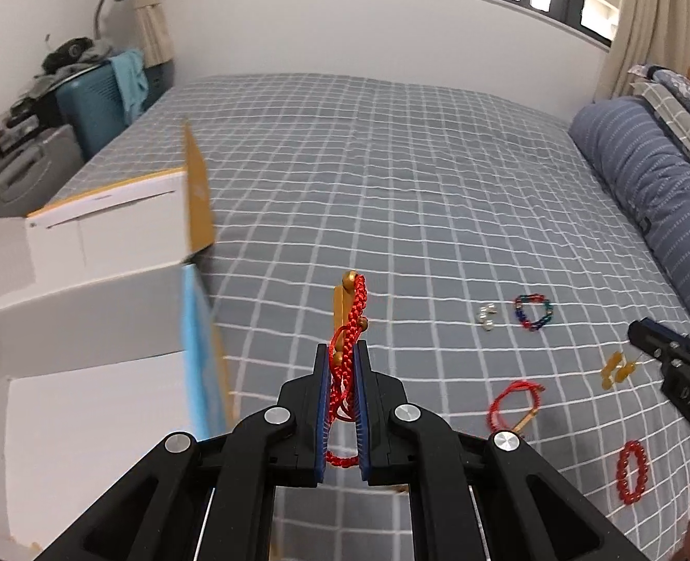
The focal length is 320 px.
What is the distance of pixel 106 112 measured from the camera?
2.218ft

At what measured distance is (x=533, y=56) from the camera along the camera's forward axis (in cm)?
77.4

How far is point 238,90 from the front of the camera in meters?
0.862

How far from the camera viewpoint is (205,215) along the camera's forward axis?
0.347 m

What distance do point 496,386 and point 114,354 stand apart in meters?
0.402

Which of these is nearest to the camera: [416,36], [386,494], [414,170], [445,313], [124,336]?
[386,494]

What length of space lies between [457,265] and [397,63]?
862 millimetres

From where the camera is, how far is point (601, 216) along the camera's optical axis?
575mm

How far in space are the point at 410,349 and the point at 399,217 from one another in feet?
0.794

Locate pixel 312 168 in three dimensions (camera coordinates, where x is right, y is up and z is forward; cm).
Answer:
(-6.4, 21.8, 59.8)

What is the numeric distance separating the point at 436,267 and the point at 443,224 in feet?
0.353

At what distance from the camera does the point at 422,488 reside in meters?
0.052

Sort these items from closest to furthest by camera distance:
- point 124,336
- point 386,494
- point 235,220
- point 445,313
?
point 386,494 < point 124,336 < point 445,313 < point 235,220

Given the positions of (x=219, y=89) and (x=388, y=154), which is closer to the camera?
(x=388, y=154)

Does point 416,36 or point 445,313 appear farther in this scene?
point 416,36

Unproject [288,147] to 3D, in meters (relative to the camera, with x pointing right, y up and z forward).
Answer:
(-0.126, 0.298, 0.663)

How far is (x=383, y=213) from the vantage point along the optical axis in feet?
1.646

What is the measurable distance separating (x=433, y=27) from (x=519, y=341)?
1019mm

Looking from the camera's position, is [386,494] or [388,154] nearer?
[386,494]

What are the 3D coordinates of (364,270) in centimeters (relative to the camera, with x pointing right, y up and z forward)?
(2.5, 1.2, 40.3)

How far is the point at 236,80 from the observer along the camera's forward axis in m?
0.904

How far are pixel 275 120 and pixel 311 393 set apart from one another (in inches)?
33.18

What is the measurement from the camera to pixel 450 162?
2.147 feet
